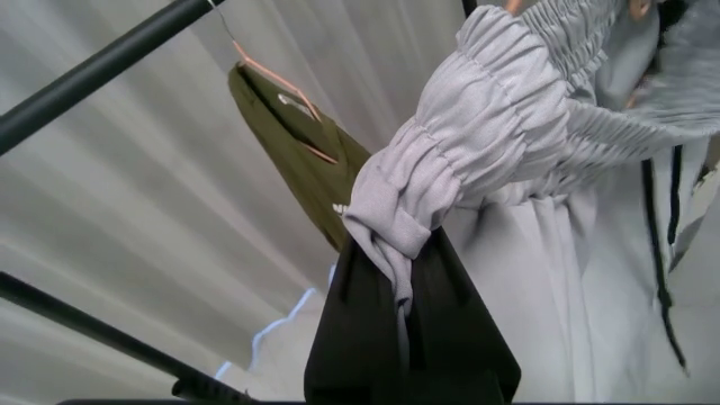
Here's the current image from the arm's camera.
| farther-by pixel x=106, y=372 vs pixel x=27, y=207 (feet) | 1 |
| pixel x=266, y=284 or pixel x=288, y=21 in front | pixel x=288, y=21 |
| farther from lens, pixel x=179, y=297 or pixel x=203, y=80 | pixel x=179, y=297 |
